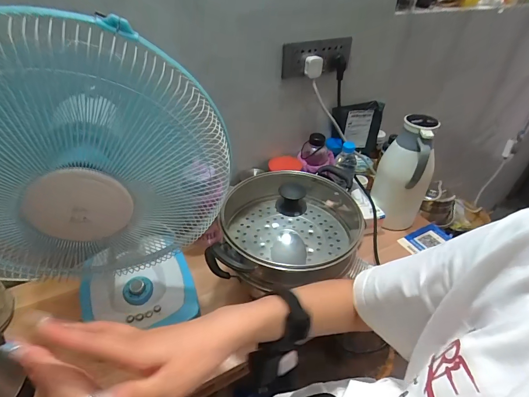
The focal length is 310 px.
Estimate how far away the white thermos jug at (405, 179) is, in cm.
83.3
